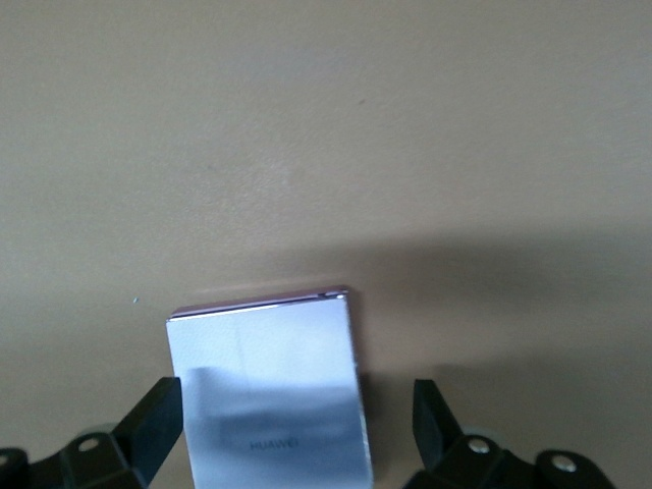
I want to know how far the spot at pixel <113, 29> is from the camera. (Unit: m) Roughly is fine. 0.17m
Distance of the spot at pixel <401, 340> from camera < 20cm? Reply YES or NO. YES
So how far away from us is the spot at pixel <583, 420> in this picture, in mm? 158mm
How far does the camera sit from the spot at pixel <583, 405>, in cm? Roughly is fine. 16cm
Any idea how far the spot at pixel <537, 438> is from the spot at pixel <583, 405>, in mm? 23mm
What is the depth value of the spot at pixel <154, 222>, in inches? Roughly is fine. 7in
